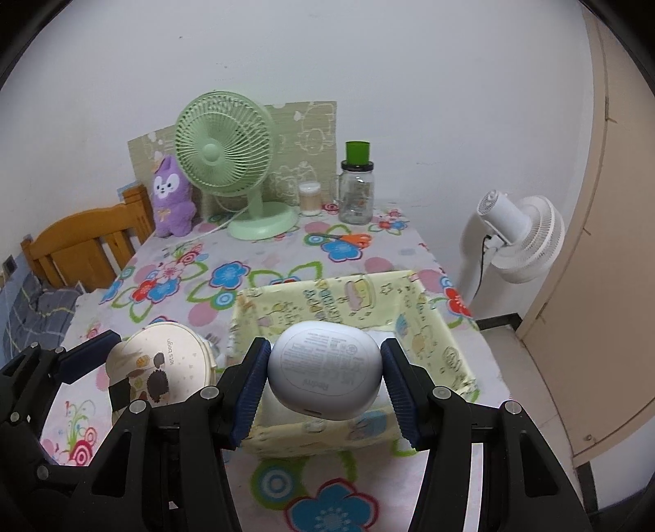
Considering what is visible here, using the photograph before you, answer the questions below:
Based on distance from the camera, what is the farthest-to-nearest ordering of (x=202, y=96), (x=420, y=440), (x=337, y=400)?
(x=202, y=96) > (x=337, y=400) > (x=420, y=440)

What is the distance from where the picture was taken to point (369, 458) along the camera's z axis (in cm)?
20.3

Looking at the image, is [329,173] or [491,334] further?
[491,334]

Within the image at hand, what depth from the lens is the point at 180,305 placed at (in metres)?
0.379

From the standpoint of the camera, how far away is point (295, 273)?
43.6 cm

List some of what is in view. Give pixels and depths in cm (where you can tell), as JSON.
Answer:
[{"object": "glass mug", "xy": [355, 191]}, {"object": "pale rounded case", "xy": [325, 369], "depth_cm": 10.2}, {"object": "white fan", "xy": [515, 237], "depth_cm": 54.9}, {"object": "green fan", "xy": [228, 163], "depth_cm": 38.6}, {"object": "purple plush", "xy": [170, 199], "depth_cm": 51.9}, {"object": "yellow cartoon-print box", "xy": [327, 303], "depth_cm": 28.2}]

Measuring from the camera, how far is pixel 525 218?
0.524 meters

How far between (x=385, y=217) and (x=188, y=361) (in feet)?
1.840

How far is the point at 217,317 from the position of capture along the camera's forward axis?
358 millimetres

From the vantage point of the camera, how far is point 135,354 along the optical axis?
118mm

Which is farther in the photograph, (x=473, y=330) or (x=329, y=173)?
(x=329, y=173)

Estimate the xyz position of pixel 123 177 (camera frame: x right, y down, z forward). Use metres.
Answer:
(-0.618, -0.316, 0.538)

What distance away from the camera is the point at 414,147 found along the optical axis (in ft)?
1.908

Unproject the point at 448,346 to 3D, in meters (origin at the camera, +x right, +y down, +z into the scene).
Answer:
(0.108, 0.057, 0.198)

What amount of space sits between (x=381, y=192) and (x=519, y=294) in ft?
3.207

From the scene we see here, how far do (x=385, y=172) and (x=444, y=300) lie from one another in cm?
41.6

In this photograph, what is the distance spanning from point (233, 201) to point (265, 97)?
0.298 metres

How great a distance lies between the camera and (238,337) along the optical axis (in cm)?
21.6
